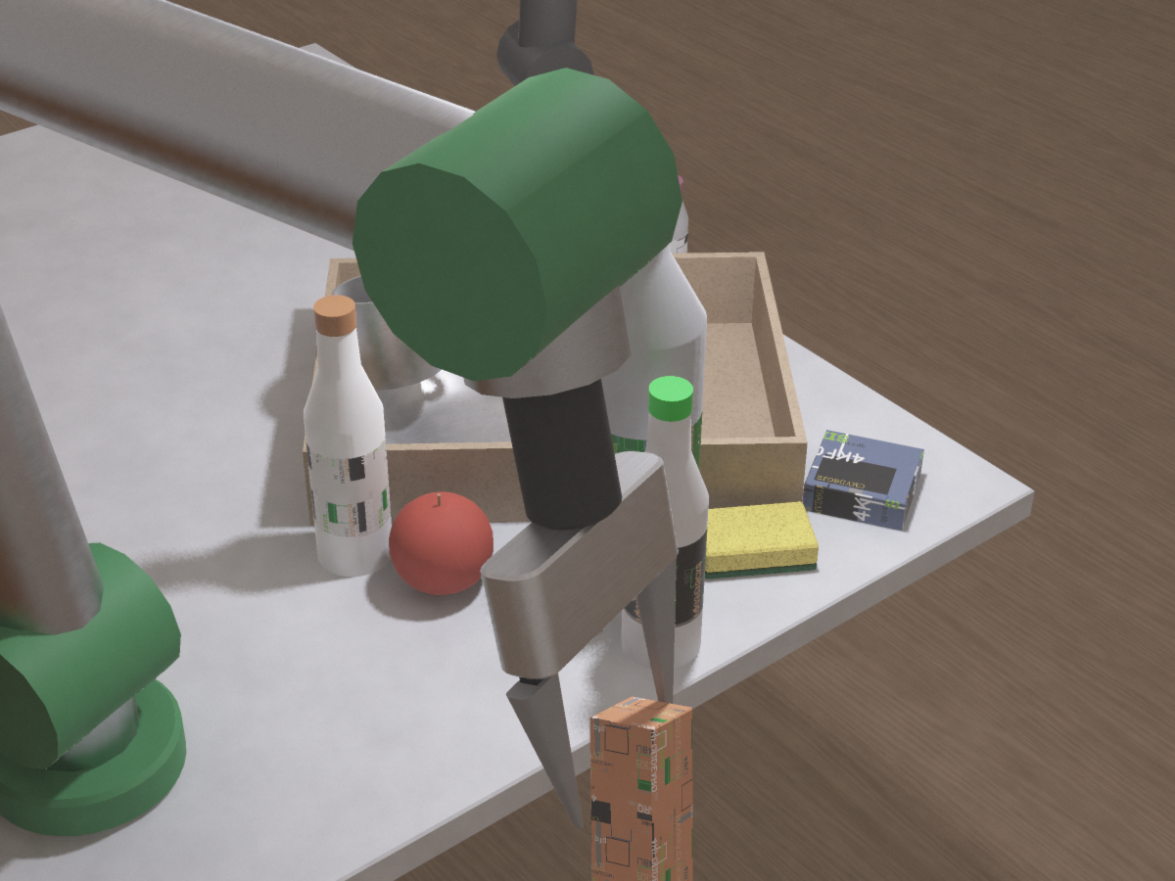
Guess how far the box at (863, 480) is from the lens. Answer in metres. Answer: About 1.53 meters.
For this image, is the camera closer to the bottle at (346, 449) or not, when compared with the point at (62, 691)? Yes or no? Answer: No.
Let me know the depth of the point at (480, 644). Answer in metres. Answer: About 1.40 meters.
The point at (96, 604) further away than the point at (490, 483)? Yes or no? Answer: No.
